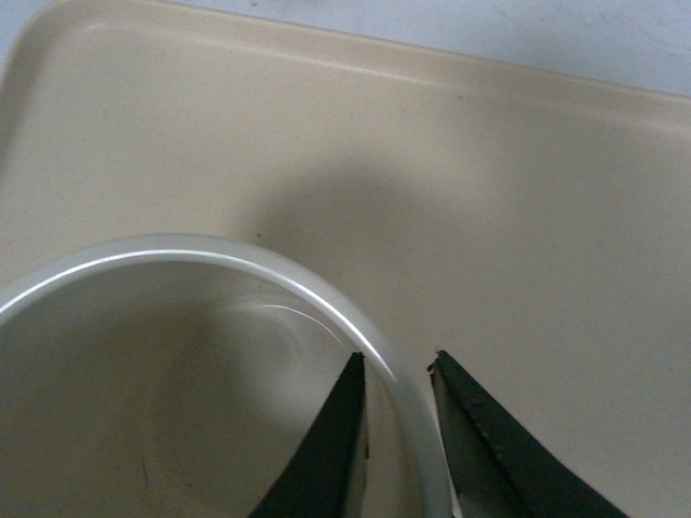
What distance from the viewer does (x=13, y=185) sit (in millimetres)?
175

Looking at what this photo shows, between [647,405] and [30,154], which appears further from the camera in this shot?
[30,154]

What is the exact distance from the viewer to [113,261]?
3.15 inches

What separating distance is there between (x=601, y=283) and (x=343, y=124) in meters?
0.12

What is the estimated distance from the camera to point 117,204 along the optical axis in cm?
17.2

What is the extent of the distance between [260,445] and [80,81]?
6.65 inches

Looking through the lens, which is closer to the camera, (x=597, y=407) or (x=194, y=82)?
(x=597, y=407)

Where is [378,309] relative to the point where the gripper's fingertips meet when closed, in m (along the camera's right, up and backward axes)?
(0.004, 0.006, -0.059)

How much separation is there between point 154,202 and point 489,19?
161mm

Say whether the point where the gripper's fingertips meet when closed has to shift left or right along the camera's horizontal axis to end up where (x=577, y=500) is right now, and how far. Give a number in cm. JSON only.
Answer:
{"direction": "right", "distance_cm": 2.4}

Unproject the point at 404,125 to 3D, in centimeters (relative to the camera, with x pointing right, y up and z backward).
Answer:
(2.3, 5.6, -17.3)

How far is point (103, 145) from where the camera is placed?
17.7cm

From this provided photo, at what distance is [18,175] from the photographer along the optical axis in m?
0.18

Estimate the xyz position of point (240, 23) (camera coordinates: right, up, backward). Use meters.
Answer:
(-0.044, 0.101, -0.179)

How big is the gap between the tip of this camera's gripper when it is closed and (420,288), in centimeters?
6.5

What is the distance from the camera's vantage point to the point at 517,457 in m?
0.07

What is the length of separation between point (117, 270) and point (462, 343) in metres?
0.12

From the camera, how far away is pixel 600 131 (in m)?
0.17

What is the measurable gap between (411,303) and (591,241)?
73mm

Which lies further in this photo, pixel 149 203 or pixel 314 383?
pixel 149 203

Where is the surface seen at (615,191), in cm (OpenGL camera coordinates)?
(10.5, 2.8, -16.6)

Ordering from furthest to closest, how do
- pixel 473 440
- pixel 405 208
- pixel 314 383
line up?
pixel 405 208 > pixel 314 383 > pixel 473 440

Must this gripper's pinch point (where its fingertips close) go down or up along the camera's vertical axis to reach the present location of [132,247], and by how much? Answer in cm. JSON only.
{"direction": "up", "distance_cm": 2.6}

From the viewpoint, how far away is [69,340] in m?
0.10

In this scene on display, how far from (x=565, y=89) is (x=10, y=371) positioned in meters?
0.20

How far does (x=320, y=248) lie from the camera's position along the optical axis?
0.17m

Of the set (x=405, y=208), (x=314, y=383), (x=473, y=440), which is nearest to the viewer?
(x=473, y=440)
